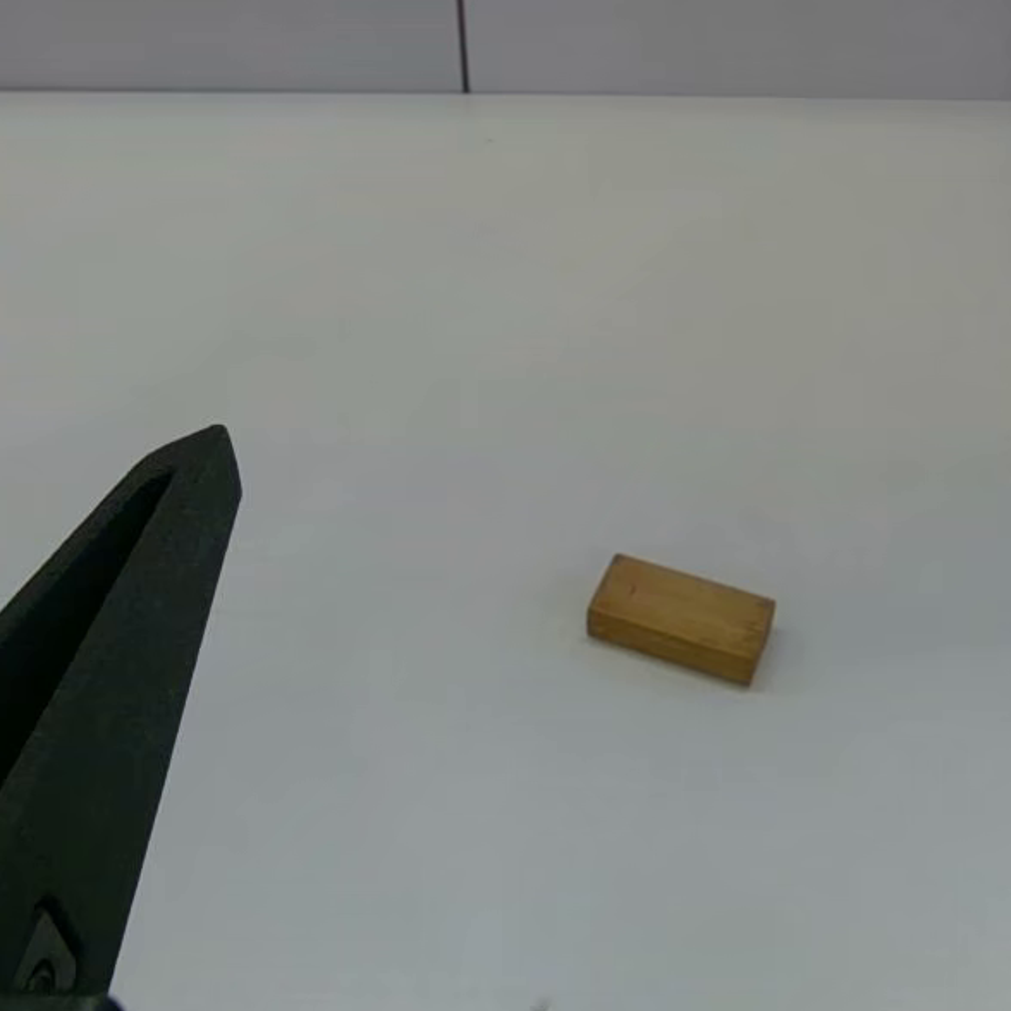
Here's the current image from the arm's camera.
**Question:** The rectangular block at (681, 616): how long in centimetres? No need to be exact. Format: JSON
**Answer:** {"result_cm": 6}

**Question:** open gripper how much for the rectangular block at (681, 616) in centimetres? No need to be exact. Format: JSON
**Answer:** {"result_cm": 3}

**Question:** please estimate depth for the rectangular block at (681, 616)
[centimetres] No need to be exact. Format: JSON
**Answer:** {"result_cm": 36}

